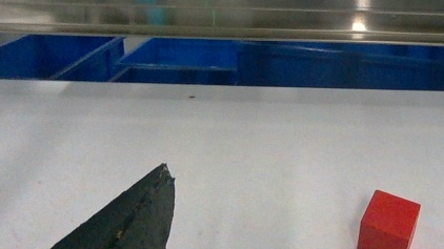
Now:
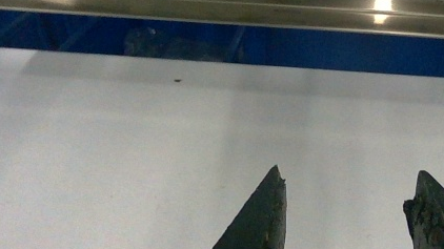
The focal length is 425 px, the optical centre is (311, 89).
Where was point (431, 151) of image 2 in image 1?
[401, 137]
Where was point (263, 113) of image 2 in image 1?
[263, 116]
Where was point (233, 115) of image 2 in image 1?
[238, 118]
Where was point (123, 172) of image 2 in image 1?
[149, 156]
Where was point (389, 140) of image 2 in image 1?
[366, 130]
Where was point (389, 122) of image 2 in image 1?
[366, 119]
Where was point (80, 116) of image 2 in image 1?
[111, 121]
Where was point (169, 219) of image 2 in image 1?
[189, 183]
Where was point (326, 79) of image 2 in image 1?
[313, 94]
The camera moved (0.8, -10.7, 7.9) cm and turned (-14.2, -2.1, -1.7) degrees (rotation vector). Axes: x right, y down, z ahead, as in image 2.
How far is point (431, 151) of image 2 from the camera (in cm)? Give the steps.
Same point in image 1: (401, 137)
Lens distortion: small
With the camera's turn undone = (401, 137) rotated by (14.2, 2.1, 1.7) degrees = (418, 34)
Disparity in y = 34 − 151 = -117 px
Pixels from centre = 34 − 89 = -55 px
Depth = (focal length × move down − pixels from centre × move ahead) / disparity = (425 × (-10.7) − (-55) × 7.9) / (-117) = (-4547.5 − (-434.5)) / (-117) = -4113 / (-117) = 35.2 cm
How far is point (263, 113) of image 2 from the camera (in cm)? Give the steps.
Same point in image 1: (263, 116)
Lens distortion: small
With the camera's turn undone = (263, 116) rotated by (14.2, 2.1, 1.7) degrees = (279, 9)
Disparity in y = 9 − 113 = -104 px
Pixels from centre = 9 − 89 = -80 px
Depth = (focal length × move down − pixels from centre × move ahead) / disparity = (425 × (-10.7) − (-80) × 7.9) / (-104) = (-4547.5 − (-632)) / (-104) = -3915.5 / (-104) = 37.6 cm
